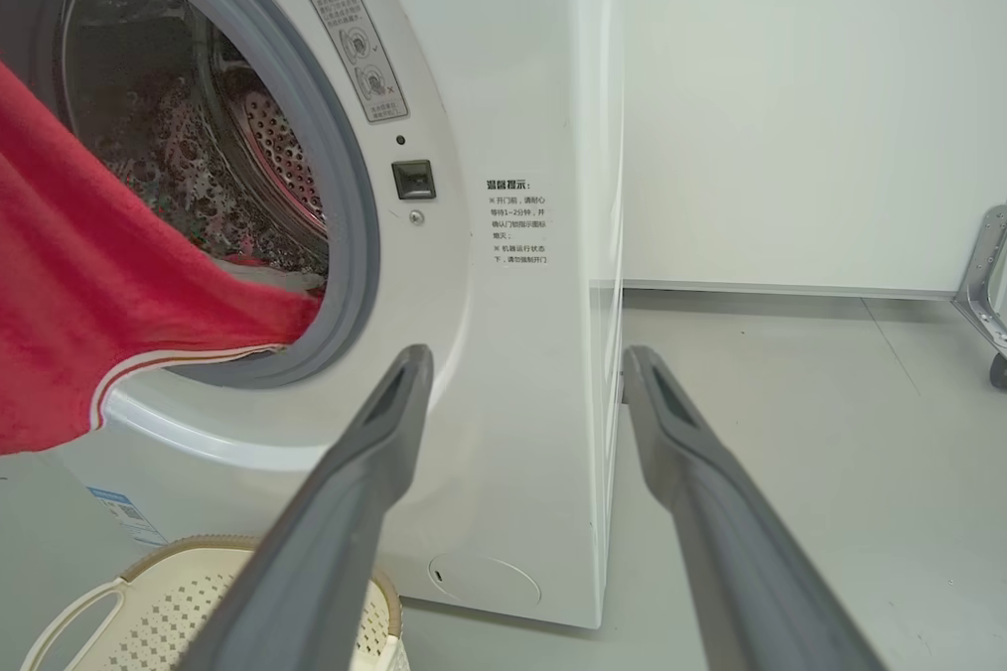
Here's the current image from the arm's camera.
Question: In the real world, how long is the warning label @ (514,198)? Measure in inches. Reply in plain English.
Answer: The overall length of the warning label @ (514,198) works out to 1.7 in.

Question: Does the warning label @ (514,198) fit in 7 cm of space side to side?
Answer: Yes

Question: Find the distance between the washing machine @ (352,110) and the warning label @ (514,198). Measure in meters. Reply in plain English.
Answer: In the real scene, the washing machine @ (352,110) and the warning label @ (514,198) are separated by 0.093 m, point to point.

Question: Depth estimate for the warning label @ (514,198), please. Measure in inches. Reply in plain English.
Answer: The z-distance from the camera to the warning label @ (514,198) is 8.9 in.

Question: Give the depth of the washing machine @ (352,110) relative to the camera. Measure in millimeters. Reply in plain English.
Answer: The washing machine @ (352,110) sits 239 mm from the camera.

